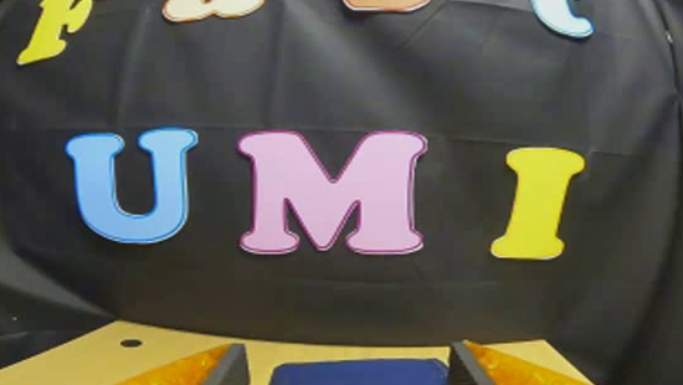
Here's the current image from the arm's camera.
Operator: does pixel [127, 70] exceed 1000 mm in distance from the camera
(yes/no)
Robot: No
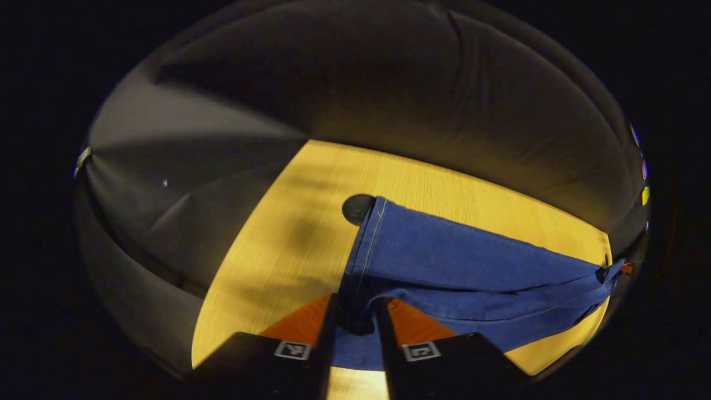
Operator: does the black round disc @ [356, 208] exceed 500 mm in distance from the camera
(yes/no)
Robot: No
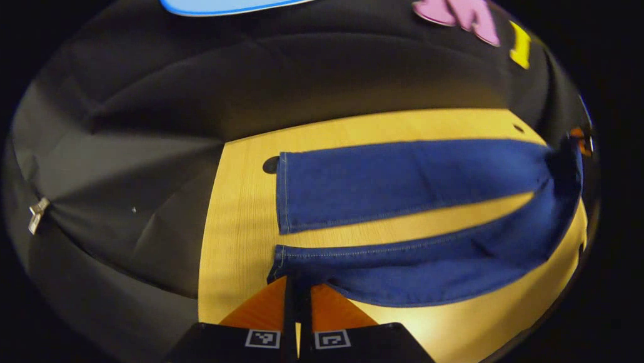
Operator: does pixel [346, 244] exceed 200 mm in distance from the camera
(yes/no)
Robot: Yes
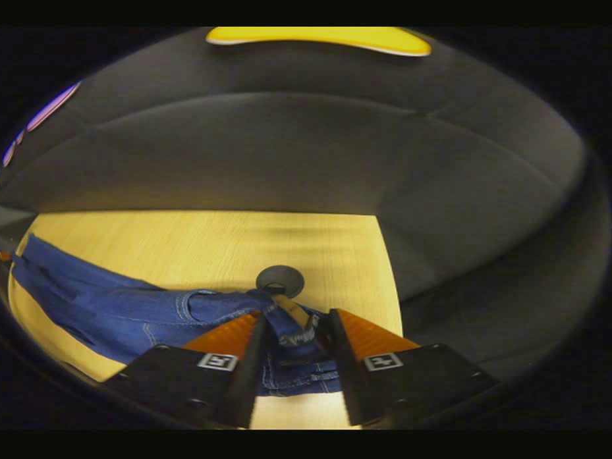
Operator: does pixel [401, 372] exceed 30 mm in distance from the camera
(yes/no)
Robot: Yes
